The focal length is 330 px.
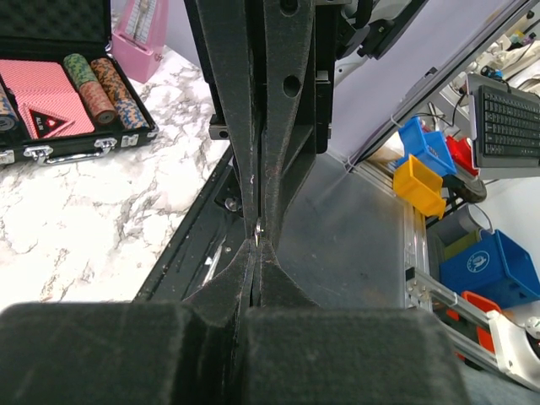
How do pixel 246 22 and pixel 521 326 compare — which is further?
pixel 521 326

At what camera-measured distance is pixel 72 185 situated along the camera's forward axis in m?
0.508

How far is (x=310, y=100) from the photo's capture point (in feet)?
0.591

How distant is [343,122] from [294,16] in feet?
2.555

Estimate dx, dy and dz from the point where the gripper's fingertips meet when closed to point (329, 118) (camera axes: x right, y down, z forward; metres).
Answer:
(0.040, -0.071, 0.047)

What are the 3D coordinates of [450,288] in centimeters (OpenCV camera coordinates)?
(120.4, 55.2, 221.8)

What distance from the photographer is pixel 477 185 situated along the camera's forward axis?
165.3 centimetres

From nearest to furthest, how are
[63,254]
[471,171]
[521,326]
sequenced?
[63,254]
[521,326]
[471,171]

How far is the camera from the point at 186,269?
533 millimetres

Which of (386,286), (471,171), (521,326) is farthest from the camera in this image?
(471,171)

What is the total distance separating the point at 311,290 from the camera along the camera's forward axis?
2.103 ft

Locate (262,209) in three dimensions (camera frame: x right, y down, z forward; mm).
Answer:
(-5, 1, 160)

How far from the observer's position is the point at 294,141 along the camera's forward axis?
184 millimetres

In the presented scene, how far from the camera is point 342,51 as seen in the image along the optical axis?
29.2 cm

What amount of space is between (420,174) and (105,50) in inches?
35.87

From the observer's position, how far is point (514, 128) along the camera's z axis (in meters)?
0.667

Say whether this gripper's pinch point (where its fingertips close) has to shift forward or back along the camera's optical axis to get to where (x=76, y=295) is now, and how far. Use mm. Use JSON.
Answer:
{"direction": "forward", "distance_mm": 283}

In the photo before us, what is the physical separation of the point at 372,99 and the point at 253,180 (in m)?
0.758

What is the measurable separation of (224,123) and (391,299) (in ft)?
2.181

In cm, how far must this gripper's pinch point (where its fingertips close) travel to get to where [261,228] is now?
1.3

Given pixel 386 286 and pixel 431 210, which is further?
pixel 431 210

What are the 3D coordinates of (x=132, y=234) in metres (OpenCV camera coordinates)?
(-0.218, 0.044, 0.516)

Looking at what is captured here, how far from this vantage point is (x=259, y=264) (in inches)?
4.47

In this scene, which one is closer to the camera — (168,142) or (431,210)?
(168,142)

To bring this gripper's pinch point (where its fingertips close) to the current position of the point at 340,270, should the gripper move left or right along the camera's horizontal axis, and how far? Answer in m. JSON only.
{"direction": "right", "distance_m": 0.153}

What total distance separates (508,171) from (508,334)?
1.398 feet

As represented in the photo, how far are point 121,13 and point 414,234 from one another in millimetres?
906
